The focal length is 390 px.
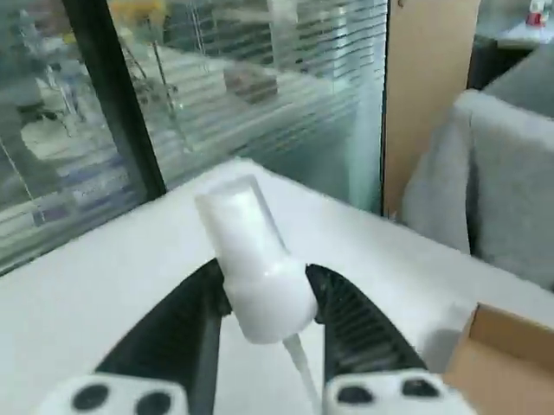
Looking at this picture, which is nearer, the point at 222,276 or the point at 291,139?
the point at 222,276

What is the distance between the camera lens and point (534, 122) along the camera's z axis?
0.377m

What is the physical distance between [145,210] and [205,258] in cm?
16.6

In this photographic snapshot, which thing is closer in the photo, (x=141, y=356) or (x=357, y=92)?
(x=141, y=356)

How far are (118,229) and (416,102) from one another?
783mm

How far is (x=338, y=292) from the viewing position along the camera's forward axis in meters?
0.109

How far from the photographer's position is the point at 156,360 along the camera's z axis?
84 millimetres

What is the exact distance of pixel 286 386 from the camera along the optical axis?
0.378 meters

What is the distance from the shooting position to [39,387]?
0.398 meters

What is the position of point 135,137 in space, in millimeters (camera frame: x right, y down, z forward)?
(-232, -108, 604)

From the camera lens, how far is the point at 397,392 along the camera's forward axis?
0.074m

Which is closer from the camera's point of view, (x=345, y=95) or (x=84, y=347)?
(x=84, y=347)

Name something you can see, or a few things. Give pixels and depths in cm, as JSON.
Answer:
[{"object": "box", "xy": [502, 354], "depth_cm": 36.5}]

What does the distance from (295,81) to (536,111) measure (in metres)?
0.486

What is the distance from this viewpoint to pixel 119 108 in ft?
1.882

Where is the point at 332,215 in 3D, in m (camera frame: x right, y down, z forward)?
(0.069, 0.011, 0.569)

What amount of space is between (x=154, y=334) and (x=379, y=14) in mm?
936

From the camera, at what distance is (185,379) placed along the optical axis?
0.259 ft
